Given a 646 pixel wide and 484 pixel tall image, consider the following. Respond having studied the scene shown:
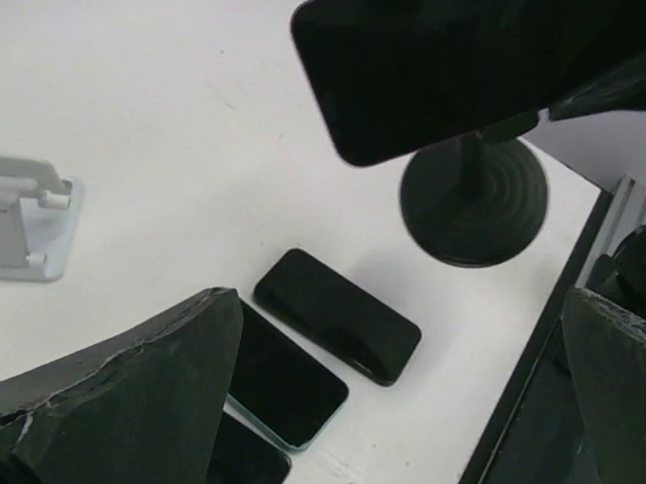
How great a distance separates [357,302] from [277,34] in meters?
0.435

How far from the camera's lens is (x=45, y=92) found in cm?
60.5

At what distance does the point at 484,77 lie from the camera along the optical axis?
22.0cm

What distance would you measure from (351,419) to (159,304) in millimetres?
182

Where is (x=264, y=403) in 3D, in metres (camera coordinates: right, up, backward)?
(-0.043, -0.122, -0.443)

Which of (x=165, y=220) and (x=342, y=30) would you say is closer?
(x=342, y=30)

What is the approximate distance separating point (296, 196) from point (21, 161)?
10.54 inches

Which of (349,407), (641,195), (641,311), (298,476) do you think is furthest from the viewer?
(641,195)

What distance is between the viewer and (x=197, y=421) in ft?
0.410

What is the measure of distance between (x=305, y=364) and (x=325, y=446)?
6.7 centimetres

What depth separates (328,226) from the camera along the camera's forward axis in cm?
58.4

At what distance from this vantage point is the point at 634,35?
0.208 m

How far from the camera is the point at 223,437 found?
0.421 m

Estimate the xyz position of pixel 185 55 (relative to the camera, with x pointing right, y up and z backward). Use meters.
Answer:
(-0.161, 0.222, -0.700)

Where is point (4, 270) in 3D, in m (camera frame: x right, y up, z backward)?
(-0.234, -0.021, -0.457)

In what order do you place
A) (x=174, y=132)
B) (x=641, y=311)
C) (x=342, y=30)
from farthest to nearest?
1. (x=174, y=132)
2. (x=641, y=311)
3. (x=342, y=30)

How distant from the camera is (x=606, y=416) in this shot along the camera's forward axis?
0.110m

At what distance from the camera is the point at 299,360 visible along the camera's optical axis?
473 millimetres

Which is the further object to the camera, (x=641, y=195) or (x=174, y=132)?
(x=641, y=195)

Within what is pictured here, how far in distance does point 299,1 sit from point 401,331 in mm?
572

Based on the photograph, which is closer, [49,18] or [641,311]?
[641,311]

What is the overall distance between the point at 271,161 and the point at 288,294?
6.89 inches

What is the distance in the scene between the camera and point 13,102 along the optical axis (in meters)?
0.585
